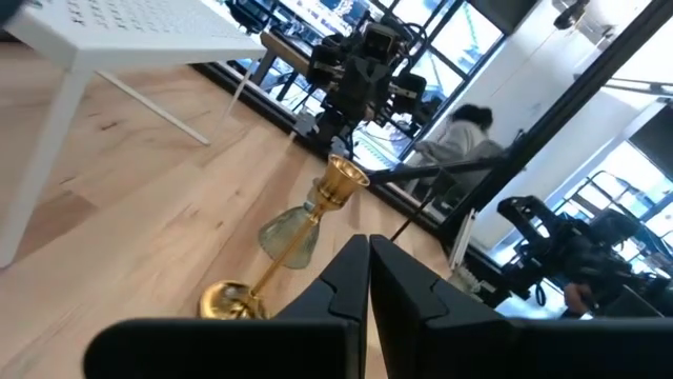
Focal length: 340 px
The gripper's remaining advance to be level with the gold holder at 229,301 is 14 cm.
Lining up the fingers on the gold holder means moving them 10 cm left and 13 cm down.
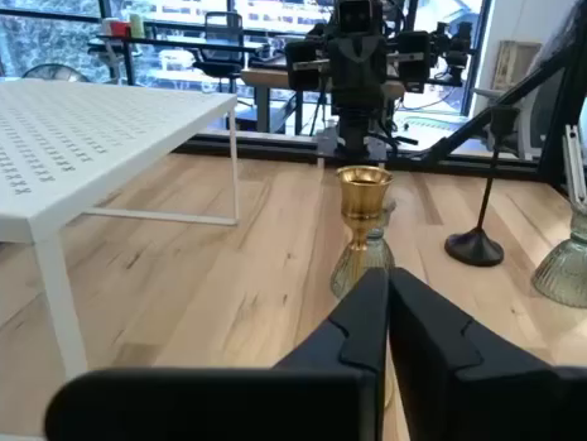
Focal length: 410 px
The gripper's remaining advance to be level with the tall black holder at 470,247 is 35 cm.
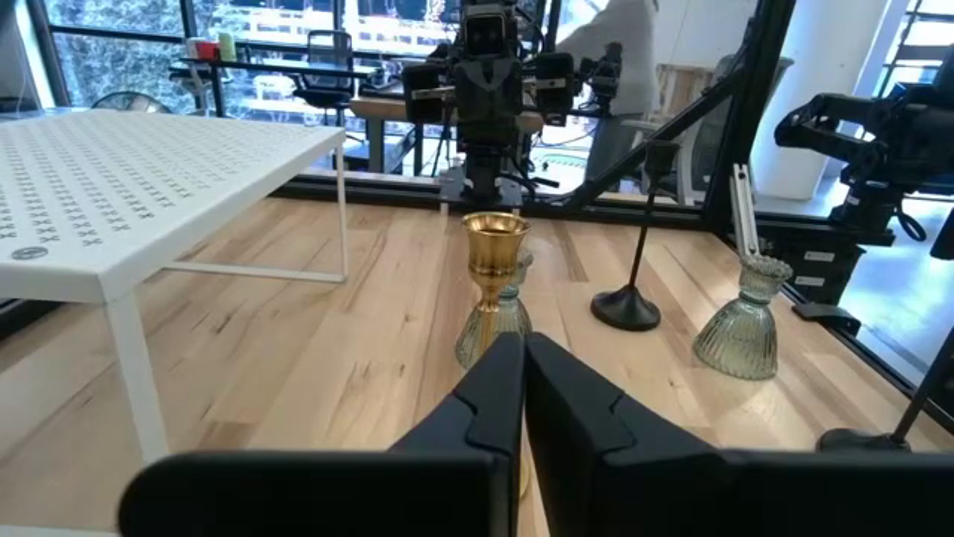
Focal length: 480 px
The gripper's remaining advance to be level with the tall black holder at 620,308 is 35 cm.
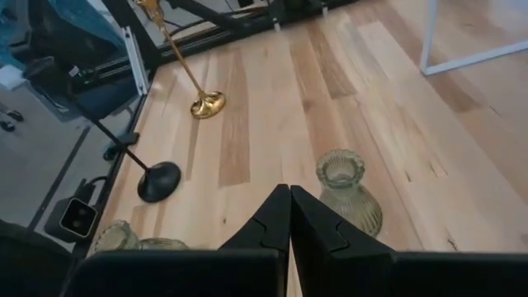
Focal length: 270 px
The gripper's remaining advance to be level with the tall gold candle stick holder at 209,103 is 38 cm.
